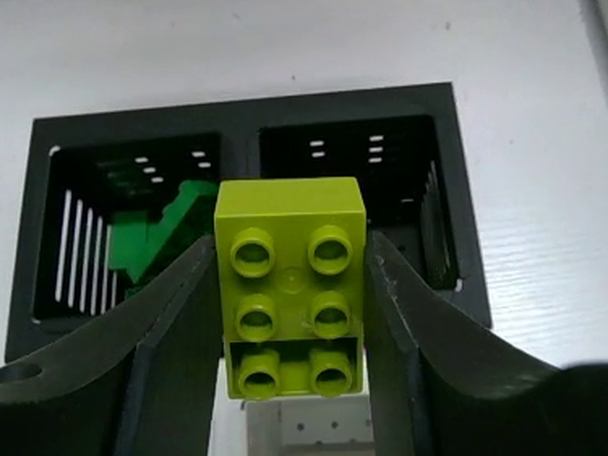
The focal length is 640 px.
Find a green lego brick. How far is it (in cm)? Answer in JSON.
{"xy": [291, 234], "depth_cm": 13.3}
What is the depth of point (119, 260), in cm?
32.9
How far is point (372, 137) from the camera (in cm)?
29.0
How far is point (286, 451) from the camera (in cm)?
32.2
